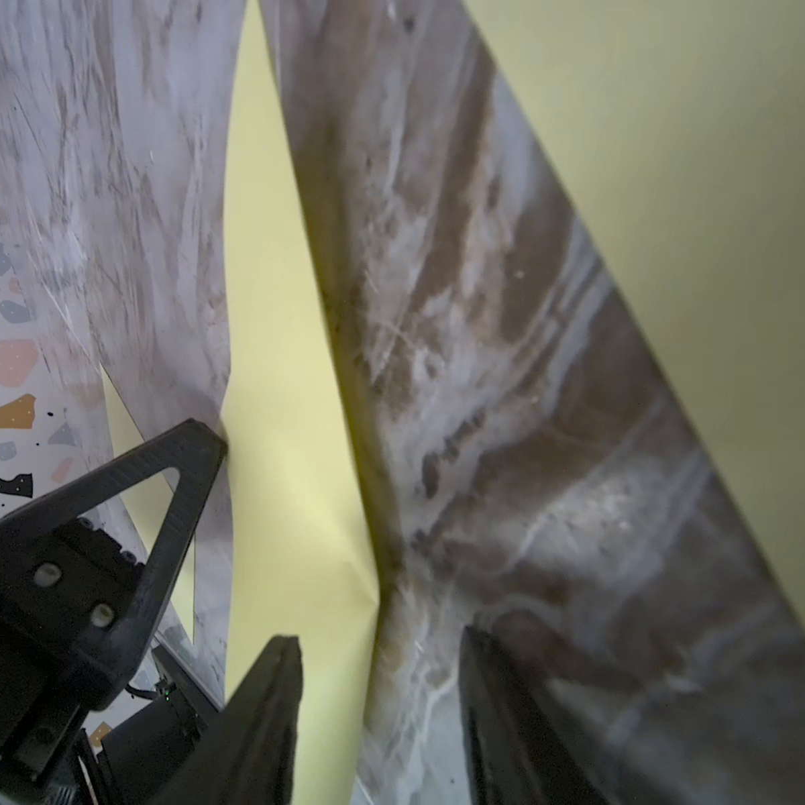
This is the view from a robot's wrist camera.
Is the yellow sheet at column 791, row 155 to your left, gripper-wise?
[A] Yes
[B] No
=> B
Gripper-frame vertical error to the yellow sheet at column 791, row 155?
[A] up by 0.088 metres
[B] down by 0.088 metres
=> A
